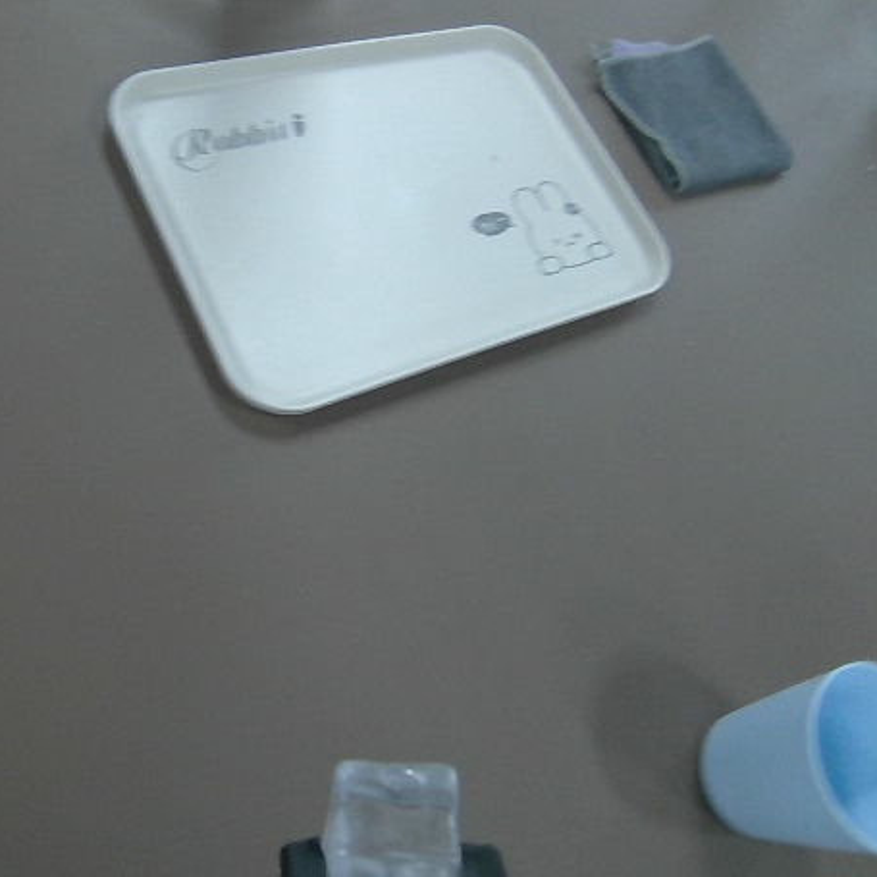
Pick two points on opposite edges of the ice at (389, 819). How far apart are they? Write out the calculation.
Actual span ≈ 2.4 cm
Opposite edges: (328, 819), (455, 819)
Span in pixels = 455 − 328 = 127 px
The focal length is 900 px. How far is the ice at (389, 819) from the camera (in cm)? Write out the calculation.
Depth = focal length × actual span ÷ span in pixels = 900 × 2.4 ÷ 127 = 17.0 cm
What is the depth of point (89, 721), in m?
0.362
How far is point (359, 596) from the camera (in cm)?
43.0
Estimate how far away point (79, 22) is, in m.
0.519
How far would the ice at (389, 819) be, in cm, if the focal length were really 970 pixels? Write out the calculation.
Depth = focal length × actual span ÷ span in pixels = 970 × 2.4 ÷ 127 = 18.3 cm
